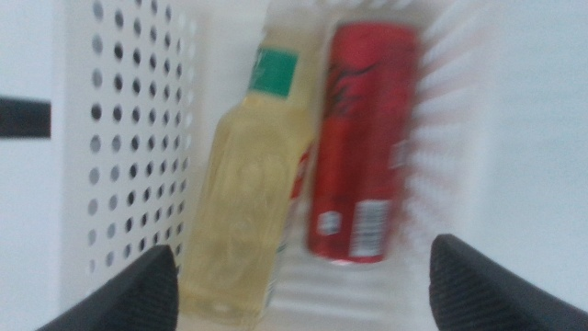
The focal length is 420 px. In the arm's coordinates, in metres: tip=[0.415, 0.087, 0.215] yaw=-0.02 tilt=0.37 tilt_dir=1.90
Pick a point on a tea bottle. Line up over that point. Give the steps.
Tea bottle: pixel (243, 211)
Where the gripper would land: (332, 212)
Offset right in the image ~ -0.048 m
Offset up in the image ~ 0.005 m
Image right, in the arm's axes = (cos(yaw), sin(yaw)) = (cos(-0.02), sin(-0.02)) = (1.000, -0.020)
Image up, in the arm's axes = (-sin(yaw), cos(yaw)) = (0.020, 1.000)
Move = offset right * image right + offset up * image up = -0.048 * (1.000, -0.020) + 0.005 * (0.020, 1.000) = (-0.048, 0.006) m
Goal = tip + move = (0.415, 0.087) + (-0.048, 0.006) = (0.367, 0.093) m
Distance to move = sqrt((-0.048)**2 + 0.006**2) = 0.048 m
Already lined up (within 0.02 m)? 0.048 >= 0.02, so no
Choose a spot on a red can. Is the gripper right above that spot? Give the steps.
Red can: pixel (363, 148)
Where the gripper would land: (332, 212)
Offset right in the image ~ 0.019 m
Offset up in the image ~ 0.038 m
Image right, in the arm's axes = (cos(yaw), sin(yaw)) = (cos(-0.02), sin(-0.02)) = (1.000, -0.020)
Image up, in the arm's axes = (-sin(yaw), cos(yaw)) = (0.020, 1.000)
Move = offset right * image right + offset up * image up = 0.019 * (1.000, -0.020) + 0.038 * (0.020, 1.000) = (0.020, 0.038) m
Goal = tip + move = (0.415, 0.087) + (0.020, 0.038) = (0.435, 0.125) m
Distance to move = sqrt(0.020**2 + 0.038**2) = 0.043 m
Lined up (within 0.02 m)? 0.043 >= 0.02, so no
